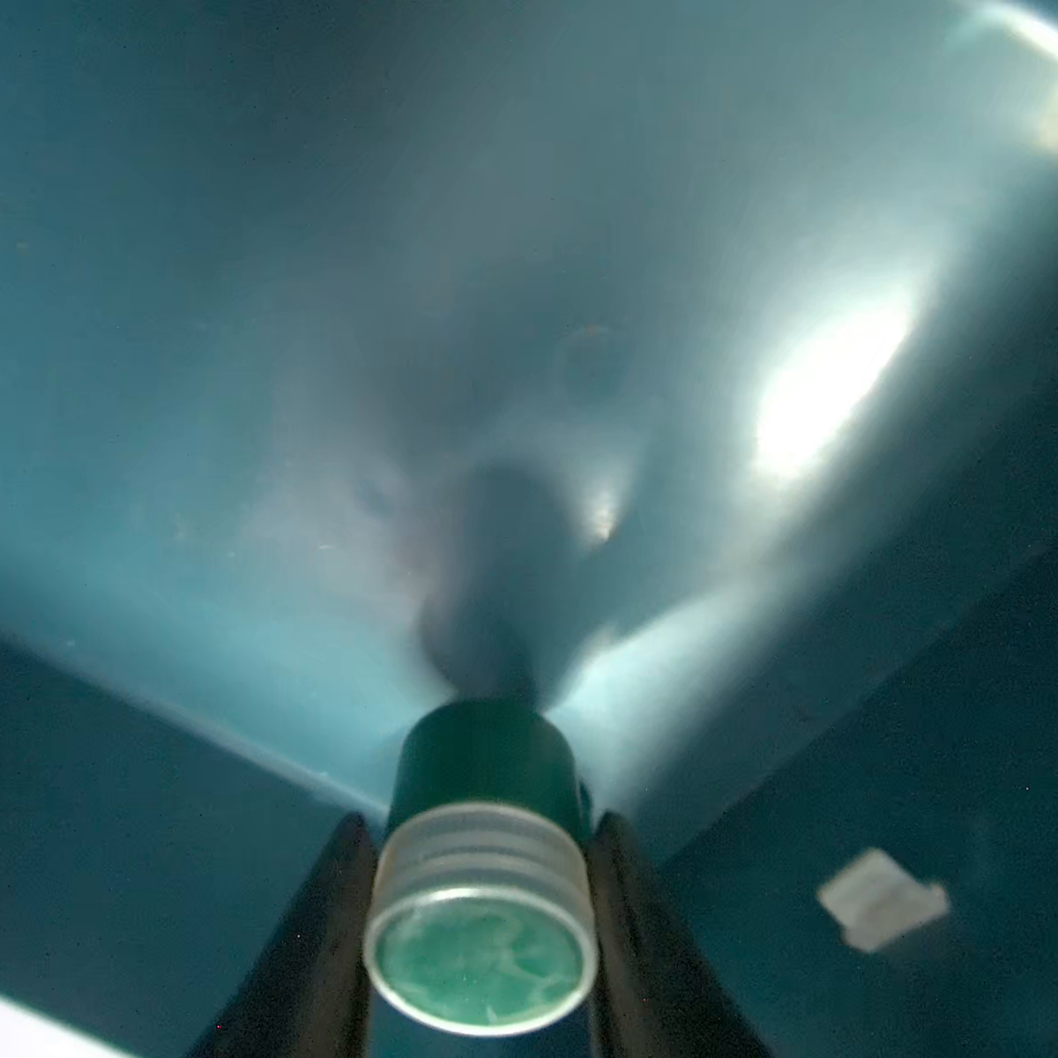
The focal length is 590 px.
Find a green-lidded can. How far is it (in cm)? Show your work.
Position in the image: (482, 931)
Endpoints: (379, 868), (585, 868)
Apparent span = 585 − 379 = 206 px
Real span ≈ 2.6 cm
Distance from the camera = focal length × real span / apparent span = 590 × 2.6 / 206 = 7.4 cm
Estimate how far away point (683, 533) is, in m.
0.100
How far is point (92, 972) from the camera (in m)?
0.112
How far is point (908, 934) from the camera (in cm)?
8.2
